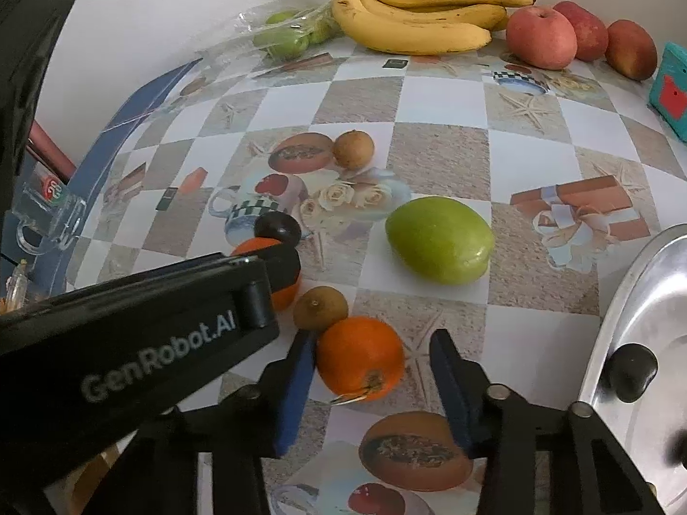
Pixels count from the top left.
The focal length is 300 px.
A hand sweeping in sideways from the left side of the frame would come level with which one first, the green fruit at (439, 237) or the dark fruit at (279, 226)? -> the dark fruit
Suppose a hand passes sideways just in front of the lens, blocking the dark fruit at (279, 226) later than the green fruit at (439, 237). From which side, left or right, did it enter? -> right
